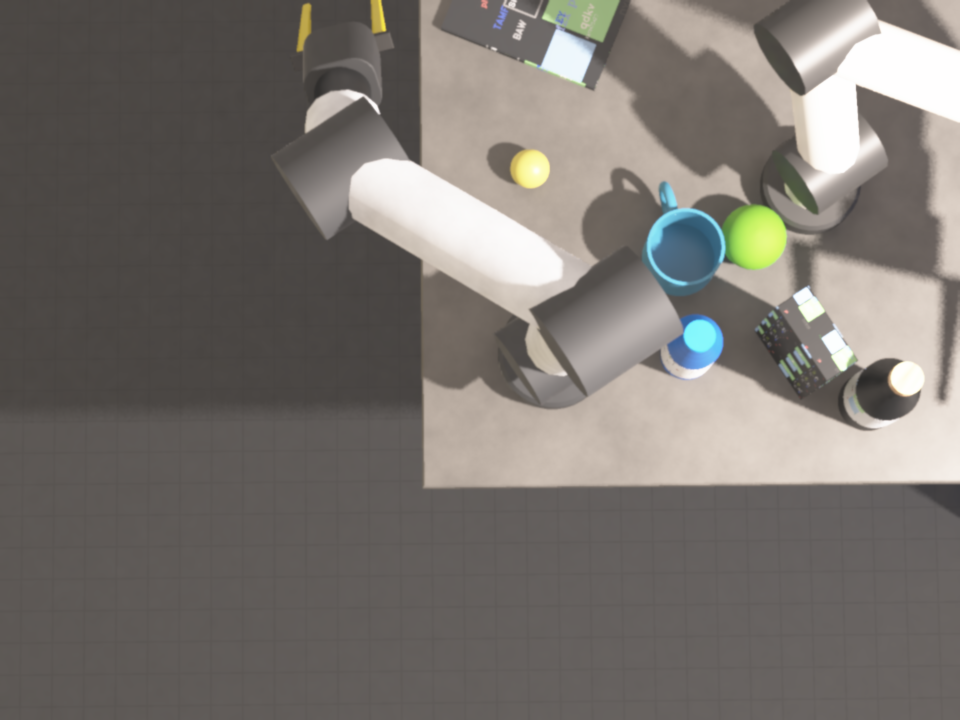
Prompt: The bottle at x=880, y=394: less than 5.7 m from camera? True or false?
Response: True

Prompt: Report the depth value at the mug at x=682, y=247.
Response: ~2.48 m

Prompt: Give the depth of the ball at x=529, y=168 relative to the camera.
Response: ~2.45 m

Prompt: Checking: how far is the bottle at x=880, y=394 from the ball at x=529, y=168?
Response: ~0.43 m

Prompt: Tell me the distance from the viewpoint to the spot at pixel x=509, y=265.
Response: ~1.92 m

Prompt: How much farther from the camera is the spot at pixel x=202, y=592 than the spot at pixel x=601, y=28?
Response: ~0.88 m

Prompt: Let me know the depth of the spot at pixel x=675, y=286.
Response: ~2.42 m

